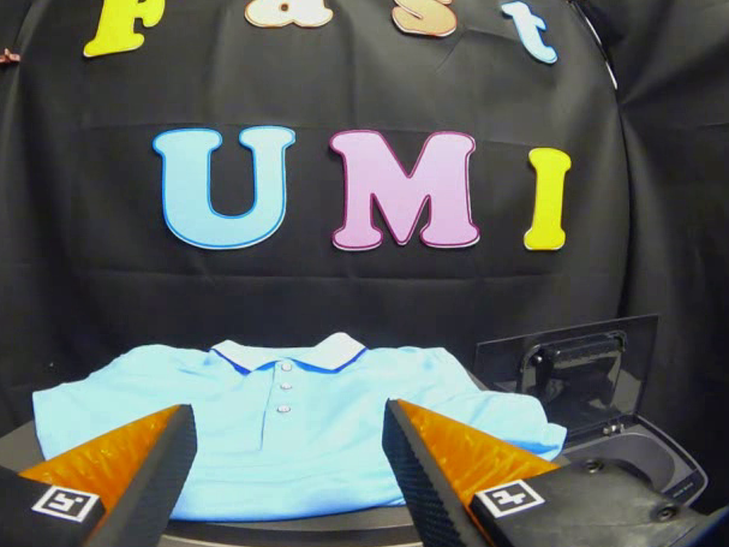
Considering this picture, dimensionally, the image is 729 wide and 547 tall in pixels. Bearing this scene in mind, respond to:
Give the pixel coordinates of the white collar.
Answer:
(291, 352)

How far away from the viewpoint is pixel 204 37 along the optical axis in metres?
0.772

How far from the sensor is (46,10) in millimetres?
631

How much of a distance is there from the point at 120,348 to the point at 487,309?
91.9cm

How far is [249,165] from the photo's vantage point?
0.833m

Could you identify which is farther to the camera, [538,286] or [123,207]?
[538,286]

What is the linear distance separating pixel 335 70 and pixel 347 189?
13.94 inches

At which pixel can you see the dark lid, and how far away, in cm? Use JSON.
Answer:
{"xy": [571, 360], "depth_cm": 50.4}

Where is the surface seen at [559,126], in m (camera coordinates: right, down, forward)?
(0.598, -0.468, 0.987)

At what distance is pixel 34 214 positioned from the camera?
28.46 inches

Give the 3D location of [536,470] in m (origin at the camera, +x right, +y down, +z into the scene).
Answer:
(0.052, 0.065, 0.092)

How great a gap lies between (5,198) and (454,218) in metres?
1.166

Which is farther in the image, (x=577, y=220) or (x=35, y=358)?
(x=577, y=220)

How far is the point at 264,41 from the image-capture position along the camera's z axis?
0.808 metres

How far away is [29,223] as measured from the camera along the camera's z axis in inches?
28.40

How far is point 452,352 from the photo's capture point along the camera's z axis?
970 millimetres

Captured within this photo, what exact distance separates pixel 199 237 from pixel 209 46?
57.0cm

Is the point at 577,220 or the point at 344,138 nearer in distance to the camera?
the point at 344,138

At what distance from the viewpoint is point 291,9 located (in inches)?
32.01

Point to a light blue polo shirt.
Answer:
(282,439)
